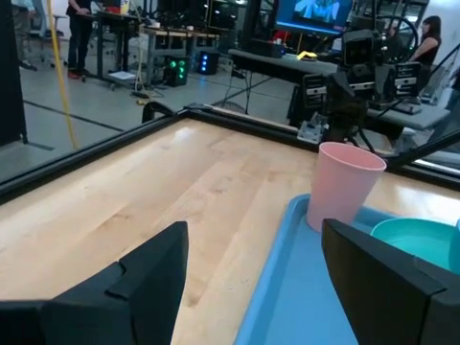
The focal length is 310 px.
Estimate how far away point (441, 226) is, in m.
0.386
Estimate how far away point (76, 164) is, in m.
0.452
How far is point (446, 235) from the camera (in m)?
0.383
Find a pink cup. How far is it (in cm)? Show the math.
Location: (350, 168)
Opposite edges: (313, 184), (367, 195)
Apparent size = sqrt((367 - 313)**2 + (195 - 184)**2) = 55 px
Real size ~ 7.0 cm
Depth = focal length * real size / apparent size = 310 * 7.0 / 55 = 39.5 cm
